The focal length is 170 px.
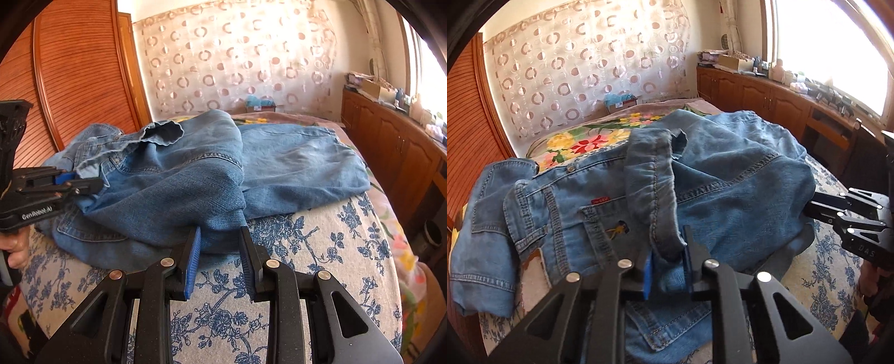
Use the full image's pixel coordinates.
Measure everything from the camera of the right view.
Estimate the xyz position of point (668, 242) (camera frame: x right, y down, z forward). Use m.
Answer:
(-0.001, 0.035, 0.102)

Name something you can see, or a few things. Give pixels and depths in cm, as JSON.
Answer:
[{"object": "jeans", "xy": [698, 196], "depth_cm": 17.1}]

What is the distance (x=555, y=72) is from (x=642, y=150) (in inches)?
74.55

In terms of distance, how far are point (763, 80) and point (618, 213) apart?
1621 mm

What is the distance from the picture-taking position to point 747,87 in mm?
1275

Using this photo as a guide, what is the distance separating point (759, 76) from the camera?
125.8cm

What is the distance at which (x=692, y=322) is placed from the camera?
0.104m

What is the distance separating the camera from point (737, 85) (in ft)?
4.475

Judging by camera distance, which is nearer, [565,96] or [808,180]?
[808,180]

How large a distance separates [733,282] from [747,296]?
13 millimetres

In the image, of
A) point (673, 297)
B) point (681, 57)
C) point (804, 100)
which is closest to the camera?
point (673, 297)

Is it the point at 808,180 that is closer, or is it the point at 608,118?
the point at 808,180

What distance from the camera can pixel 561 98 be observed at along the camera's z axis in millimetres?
1397

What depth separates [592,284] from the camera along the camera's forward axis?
65mm

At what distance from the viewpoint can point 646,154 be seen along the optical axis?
177 mm

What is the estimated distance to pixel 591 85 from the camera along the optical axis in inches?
57.98

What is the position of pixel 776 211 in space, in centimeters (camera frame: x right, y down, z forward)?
(10.0, 2.4, 13.7)

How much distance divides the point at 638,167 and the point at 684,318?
0.143 meters
